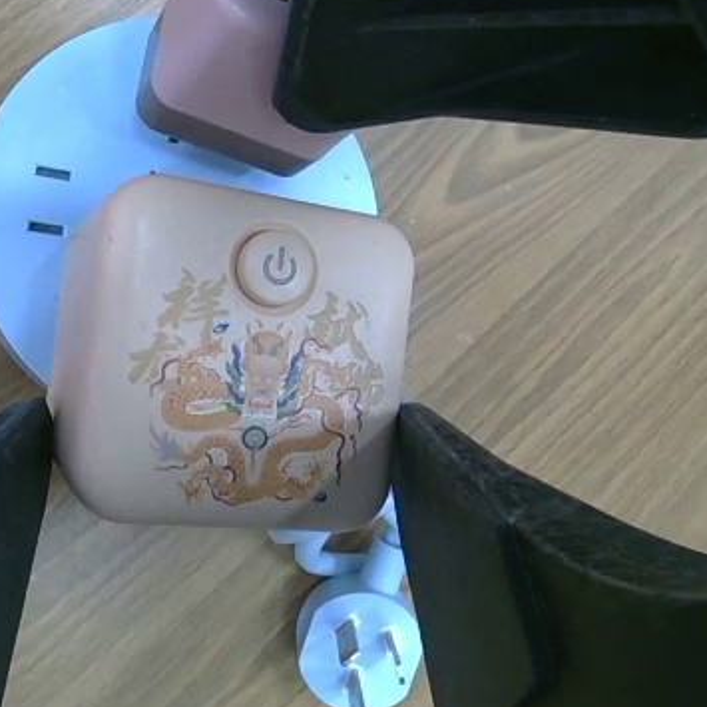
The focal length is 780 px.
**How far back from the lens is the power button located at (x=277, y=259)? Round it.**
Looks like 13 centimeters.

